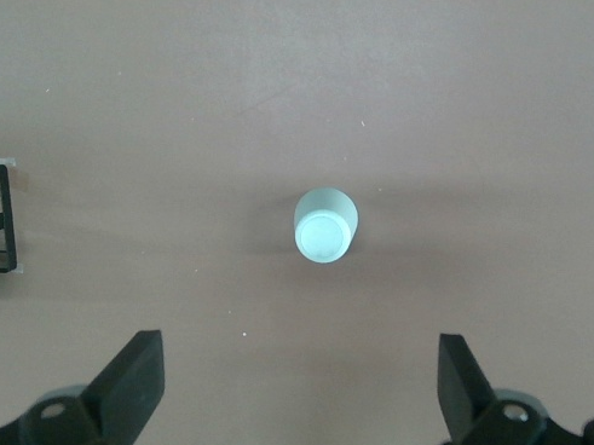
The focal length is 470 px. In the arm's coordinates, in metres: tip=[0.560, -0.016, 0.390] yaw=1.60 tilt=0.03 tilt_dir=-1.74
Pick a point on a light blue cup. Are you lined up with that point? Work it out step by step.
Light blue cup: at (327, 214)
Spot straight below the gripper: (333, 190)
Offset right in the picture ≈ -0.004 m
Offset up in the picture ≈ -0.013 m
Picture right, in the arm's axes = (cos(yaw), sin(yaw)) = (cos(1.60), sin(1.60)) = (-0.029, 1.000)
Picture up, in the arm's axes = (-sin(yaw), cos(yaw)) = (-1.000, -0.029)
Move = offset right · picture right + offset up · picture up = -0.004 · (-0.029, 1.000) + (-0.013) · (-1.000, -0.029) = (0.013, -0.004) m
Goal = tip + move = (0.560, -0.016) + (0.013, -0.004) = (0.573, -0.020) m
Distance to move = √(0.013² + (-0.004)²) = 0.014 m
Lined up (within 0.02 m)? 0.014 < 0.02, so yes
